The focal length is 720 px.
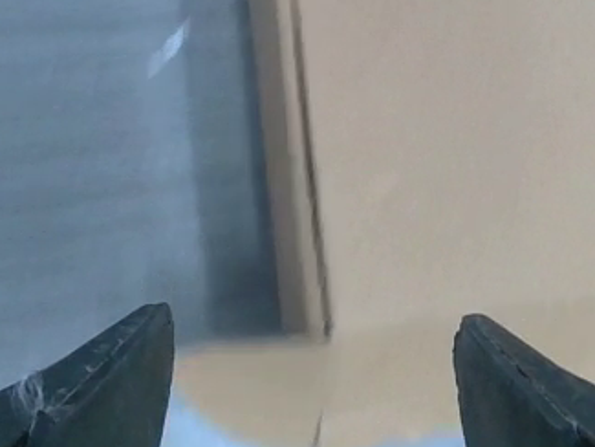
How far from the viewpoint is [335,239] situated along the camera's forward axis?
239 mm

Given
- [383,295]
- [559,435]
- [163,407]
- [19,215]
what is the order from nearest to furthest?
1. [559,435]
2. [163,407]
3. [383,295]
4. [19,215]

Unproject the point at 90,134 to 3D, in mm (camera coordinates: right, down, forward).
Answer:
(-81, -35, 285)

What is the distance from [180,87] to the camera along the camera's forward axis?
29.2cm

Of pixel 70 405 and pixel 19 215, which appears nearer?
pixel 70 405

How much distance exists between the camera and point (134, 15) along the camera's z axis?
0.946ft

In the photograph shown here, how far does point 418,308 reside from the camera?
244 mm

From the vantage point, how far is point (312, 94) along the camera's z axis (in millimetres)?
238

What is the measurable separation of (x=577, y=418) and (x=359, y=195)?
0.158m

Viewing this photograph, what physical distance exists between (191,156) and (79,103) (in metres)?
0.048

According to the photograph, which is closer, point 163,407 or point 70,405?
point 70,405

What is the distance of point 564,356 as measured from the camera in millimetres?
255

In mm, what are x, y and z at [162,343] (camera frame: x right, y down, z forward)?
(-26, 23, 141)

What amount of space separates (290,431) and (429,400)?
51mm

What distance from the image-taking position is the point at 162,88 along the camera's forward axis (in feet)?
0.953

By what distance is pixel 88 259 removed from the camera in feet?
0.934

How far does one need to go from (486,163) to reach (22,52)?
0.591 feet

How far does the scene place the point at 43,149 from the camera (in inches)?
11.07

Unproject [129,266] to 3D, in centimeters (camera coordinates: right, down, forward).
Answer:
(-6.7, 1.7, 28.8)

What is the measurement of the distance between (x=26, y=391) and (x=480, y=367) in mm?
74

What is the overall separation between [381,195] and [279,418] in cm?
8.7

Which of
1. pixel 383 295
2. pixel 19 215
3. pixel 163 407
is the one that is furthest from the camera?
pixel 19 215

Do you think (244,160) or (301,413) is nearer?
(301,413)
